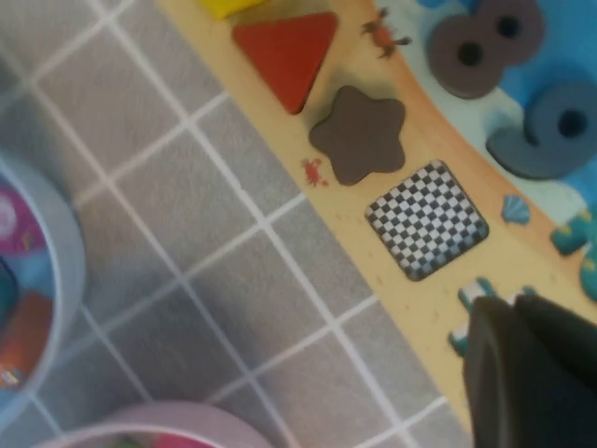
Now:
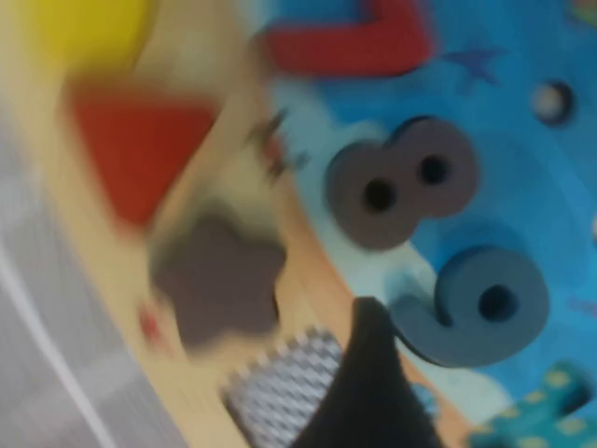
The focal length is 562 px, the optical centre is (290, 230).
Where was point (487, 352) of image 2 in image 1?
[567, 160]
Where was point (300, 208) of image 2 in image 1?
[411, 74]
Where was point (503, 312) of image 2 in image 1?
[577, 129]
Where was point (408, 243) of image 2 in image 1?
[497, 88]
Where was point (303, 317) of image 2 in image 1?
[423, 156]
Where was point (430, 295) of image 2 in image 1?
[520, 125]
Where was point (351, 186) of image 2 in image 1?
[447, 49]
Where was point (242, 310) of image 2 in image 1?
[376, 156]
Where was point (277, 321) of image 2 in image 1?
[404, 161]
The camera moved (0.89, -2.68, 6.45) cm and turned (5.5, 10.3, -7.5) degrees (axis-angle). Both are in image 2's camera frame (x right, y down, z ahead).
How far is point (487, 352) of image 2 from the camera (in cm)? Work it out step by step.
Same point in image 1: (567, 160)
Lens distortion: small
Without the rotation = (567, 160) rotated by (-5.5, -10.3, 7.5) degrees = (453, 245)
Shift in y = 245 - 352 = -107 px
Pixels from centre = 245 - 230 = 15 px
Depth = (focal length * move down - pixels from centre * move ahead) / shift = (562 * (-2.68) - 15 * 6.45) / (-107) = (-1506.16 - 96.75) / (-107) = -1602.91 / (-107) = 15.0 cm
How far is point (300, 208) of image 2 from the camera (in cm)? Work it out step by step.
Same point in image 1: (411, 74)
Lens distortion: small
Without the rotation = (411, 74) rotated by (-5.5, -10.3, 7.5) degrees = (322, 144)
Shift in y = 144 - 208 = -64 px
Pixels from centre = 144 - 230 = -86 px
Depth = (focal length * move down - pixels from centre * move ahead) / shift = (562 * (-2.68) - (-86) * 6.45) / (-64) = (-1506.16 - (-554.7)) / (-64) = -951.46 / (-64) = 14.9 cm
